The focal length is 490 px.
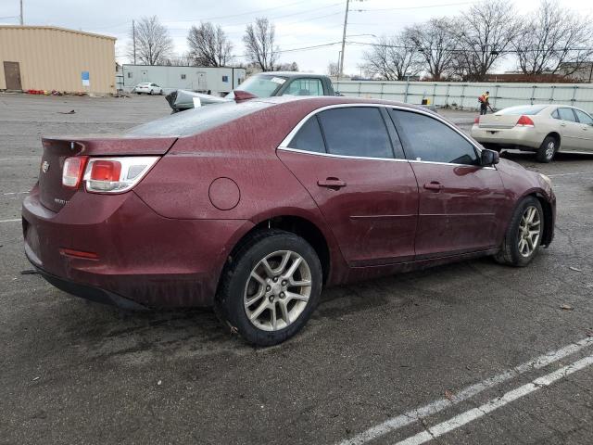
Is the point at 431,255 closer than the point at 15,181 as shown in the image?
Yes

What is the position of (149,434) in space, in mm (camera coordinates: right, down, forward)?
(-698, 1006, 2342)

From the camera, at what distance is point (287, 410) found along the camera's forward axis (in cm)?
256

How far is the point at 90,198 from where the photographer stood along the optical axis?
2.67m

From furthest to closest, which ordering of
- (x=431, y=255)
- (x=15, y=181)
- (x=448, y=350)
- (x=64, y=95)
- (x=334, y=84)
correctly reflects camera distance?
1. (x=334, y=84)
2. (x=64, y=95)
3. (x=15, y=181)
4. (x=431, y=255)
5. (x=448, y=350)

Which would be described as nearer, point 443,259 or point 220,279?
point 220,279

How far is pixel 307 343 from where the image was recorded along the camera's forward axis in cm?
325

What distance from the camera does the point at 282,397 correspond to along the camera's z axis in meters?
2.67

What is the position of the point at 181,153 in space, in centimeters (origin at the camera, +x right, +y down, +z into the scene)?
(-66, -39, 280)

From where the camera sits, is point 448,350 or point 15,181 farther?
point 15,181

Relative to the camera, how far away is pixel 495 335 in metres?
3.46

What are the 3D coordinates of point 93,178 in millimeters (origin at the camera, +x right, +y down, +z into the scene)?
(-1107, -239, 2682)

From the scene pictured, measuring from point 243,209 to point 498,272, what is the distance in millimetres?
3020

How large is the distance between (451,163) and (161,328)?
8.74 ft

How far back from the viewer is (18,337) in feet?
10.4

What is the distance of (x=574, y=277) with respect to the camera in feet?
15.4

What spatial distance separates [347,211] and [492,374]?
1346 mm

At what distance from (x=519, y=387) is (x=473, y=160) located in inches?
85.3

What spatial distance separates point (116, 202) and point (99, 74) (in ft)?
137

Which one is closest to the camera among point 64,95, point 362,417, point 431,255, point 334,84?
point 362,417

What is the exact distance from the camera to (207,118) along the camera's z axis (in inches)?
133

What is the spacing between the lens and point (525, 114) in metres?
12.6

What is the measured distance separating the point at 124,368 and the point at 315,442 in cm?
123
